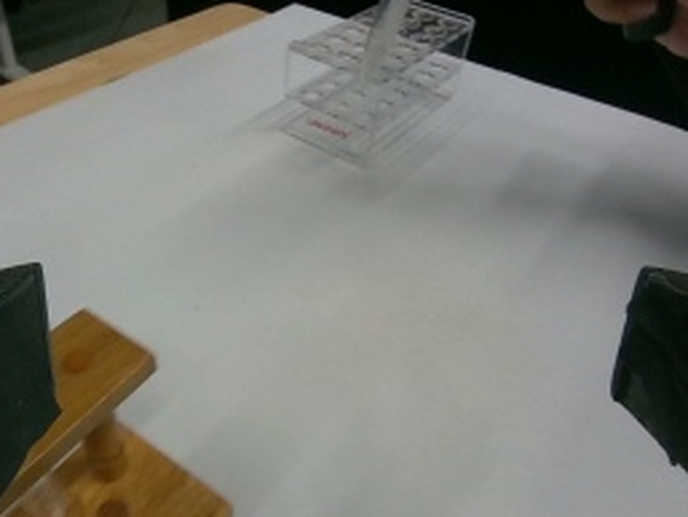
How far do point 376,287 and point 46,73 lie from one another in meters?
0.405

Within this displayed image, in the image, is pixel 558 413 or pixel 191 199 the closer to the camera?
pixel 558 413

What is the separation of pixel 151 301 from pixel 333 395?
4.50 inches

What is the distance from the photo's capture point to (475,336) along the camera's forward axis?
333mm

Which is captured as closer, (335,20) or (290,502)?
(290,502)

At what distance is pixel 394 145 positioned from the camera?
475mm

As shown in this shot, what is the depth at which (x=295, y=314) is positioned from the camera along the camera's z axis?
0.323 m

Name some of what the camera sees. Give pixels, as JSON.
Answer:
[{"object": "clear acrylic rack", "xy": [376, 89]}]

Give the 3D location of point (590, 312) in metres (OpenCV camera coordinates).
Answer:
(0.143, 0.032, 0.360)

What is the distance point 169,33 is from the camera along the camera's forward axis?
63.3 cm

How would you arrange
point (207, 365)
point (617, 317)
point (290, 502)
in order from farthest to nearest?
point (617, 317), point (207, 365), point (290, 502)

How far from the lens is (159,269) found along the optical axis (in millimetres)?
333

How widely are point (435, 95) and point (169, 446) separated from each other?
41.2 centimetres

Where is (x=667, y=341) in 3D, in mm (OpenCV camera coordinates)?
(42, 11, 81)

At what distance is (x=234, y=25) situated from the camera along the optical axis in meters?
0.668

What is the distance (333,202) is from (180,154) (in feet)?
0.403

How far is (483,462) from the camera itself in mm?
274

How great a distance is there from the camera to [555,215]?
43.1 centimetres
